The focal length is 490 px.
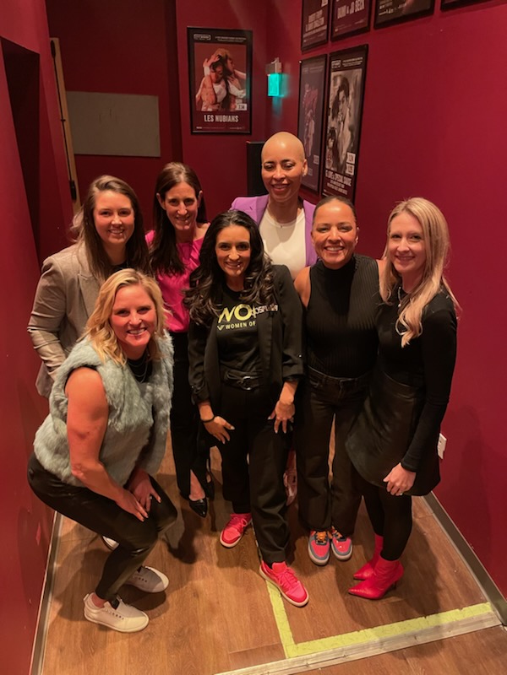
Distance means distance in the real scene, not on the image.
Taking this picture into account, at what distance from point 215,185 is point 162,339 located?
3.79m

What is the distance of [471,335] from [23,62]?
2.85 metres

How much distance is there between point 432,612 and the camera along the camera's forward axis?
2006 mm

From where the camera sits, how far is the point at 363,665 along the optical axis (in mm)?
1813

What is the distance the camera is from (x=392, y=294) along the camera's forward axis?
1606 mm

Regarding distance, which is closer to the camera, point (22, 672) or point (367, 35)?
point (22, 672)

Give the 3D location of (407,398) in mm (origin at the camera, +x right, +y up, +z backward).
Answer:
(494, -196, -1584)

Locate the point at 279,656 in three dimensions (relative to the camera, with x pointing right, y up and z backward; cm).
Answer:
(10, -119, -184)

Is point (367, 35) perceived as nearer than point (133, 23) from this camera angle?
Yes

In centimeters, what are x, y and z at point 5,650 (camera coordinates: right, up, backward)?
(-72, -92, -144)

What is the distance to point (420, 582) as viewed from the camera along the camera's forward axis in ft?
7.01

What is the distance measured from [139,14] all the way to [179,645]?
201 inches

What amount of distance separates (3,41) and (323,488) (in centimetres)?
258

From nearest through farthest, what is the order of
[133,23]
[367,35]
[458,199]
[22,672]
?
[22,672], [458,199], [367,35], [133,23]

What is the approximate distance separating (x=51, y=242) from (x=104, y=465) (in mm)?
2067

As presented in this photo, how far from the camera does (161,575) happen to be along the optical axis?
213cm

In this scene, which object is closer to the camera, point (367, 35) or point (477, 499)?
point (477, 499)

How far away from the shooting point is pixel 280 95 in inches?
177

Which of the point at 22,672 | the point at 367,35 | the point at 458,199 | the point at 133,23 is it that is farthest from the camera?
the point at 133,23

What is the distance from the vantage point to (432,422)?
1539mm

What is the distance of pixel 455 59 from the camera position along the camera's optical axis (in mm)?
1982

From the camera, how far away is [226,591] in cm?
209

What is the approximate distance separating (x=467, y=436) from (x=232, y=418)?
40.1 inches
